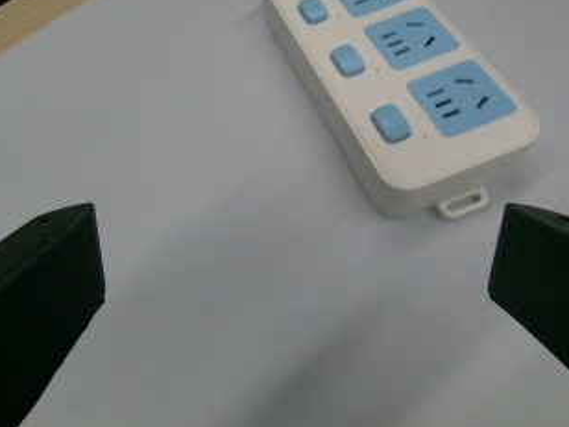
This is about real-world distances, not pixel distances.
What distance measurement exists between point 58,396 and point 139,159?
12.0 centimetres

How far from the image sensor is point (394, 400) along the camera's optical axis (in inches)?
6.03

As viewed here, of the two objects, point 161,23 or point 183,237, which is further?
point 161,23

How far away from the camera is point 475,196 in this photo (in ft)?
0.615

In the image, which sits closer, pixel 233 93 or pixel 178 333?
pixel 178 333

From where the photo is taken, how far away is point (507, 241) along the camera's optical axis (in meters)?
0.092

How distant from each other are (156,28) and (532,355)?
0.914 ft

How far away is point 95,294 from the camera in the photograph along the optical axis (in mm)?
86

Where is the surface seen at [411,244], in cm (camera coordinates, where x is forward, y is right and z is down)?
(18.1, 5.6, 1.4)

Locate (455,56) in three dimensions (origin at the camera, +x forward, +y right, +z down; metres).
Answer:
(0.190, 0.080, -0.074)

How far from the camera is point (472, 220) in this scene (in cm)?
18.4

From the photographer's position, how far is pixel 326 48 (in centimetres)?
20.1

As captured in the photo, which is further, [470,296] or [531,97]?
[531,97]

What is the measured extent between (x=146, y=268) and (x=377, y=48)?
15.4cm

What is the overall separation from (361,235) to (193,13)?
19.6 centimetres

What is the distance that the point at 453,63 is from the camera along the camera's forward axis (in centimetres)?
18.8

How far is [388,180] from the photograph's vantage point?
16.5cm

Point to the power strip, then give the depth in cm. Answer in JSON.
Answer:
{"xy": [401, 93], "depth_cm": 18.3}
